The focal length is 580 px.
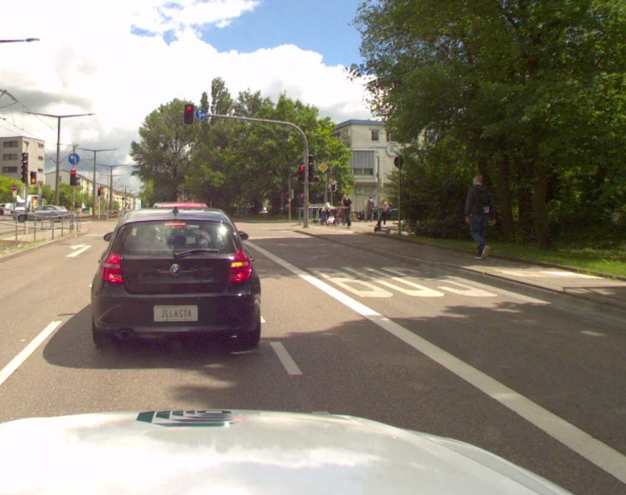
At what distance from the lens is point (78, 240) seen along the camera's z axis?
20.7 metres

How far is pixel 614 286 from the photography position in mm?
10200

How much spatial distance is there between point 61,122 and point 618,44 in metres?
45.2

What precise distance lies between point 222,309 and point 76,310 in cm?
314

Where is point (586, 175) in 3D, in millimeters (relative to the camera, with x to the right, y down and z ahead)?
(8654, -2492, 21669)

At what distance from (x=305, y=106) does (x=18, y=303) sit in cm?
5671

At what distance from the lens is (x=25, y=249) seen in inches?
599

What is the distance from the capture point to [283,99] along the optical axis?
58.6 m

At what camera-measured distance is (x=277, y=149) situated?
56675mm

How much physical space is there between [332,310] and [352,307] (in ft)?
1.55

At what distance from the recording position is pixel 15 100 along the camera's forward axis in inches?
1076

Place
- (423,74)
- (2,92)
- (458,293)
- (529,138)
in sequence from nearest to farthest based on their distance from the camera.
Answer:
1. (458,293)
2. (423,74)
3. (529,138)
4. (2,92)

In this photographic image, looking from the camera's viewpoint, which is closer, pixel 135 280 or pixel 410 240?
pixel 135 280

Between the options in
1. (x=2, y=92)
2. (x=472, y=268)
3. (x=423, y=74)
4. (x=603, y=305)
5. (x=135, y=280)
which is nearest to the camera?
(x=135, y=280)

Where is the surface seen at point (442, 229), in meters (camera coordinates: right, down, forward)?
(4.24, -0.71, 21.93)

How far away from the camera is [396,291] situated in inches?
390

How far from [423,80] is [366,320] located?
348 inches

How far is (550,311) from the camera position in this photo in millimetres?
8617

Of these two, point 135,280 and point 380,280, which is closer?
point 135,280

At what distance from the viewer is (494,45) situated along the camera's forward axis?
1506 centimetres

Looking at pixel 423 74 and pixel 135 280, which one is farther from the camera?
pixel 423 74

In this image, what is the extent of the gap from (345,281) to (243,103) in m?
63.3

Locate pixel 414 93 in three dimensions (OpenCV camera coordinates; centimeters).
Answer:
(230, -374, 1481)
